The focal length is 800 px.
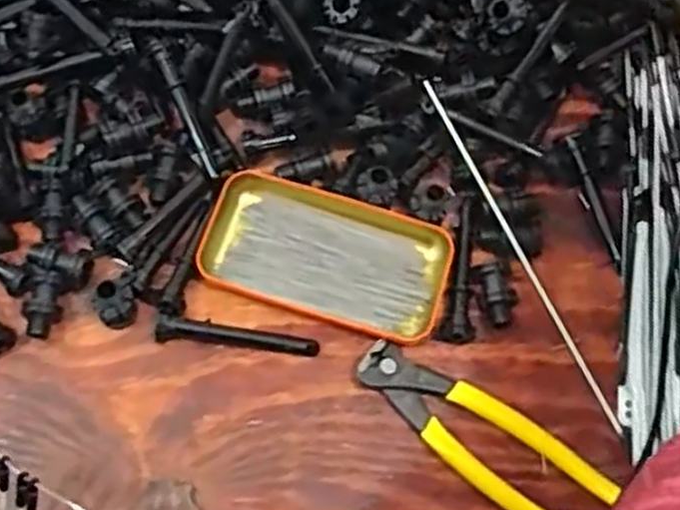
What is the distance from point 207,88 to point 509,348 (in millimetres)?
250

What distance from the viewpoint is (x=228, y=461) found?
45.1 cm

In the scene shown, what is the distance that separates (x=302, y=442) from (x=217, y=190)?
164mm

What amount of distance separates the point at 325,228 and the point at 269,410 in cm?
12.0

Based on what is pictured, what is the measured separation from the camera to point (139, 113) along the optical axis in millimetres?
500

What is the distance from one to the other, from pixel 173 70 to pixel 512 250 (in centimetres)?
24.1

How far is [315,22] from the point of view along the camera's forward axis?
52.7 centimetres

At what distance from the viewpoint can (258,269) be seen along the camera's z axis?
492 mm

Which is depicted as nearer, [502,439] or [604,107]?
[502,439]

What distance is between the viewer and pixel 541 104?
53.7cm

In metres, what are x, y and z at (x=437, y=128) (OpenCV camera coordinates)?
(0.063, -0.083, 0.525)

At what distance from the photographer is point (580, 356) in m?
0.49

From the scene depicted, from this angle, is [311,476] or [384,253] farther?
[384,253]

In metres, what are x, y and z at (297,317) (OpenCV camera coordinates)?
(-0.026, 0.038, 0.484)

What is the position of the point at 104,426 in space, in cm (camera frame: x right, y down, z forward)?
(-13.7, 10.0, 45.7)

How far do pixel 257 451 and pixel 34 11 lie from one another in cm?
31.6

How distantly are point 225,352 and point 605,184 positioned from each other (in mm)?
269

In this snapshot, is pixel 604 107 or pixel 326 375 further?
pixel 604 107

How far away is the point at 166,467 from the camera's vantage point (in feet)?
1.47

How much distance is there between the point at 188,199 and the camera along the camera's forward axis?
19.47 inches

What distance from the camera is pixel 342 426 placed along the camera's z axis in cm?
46.2
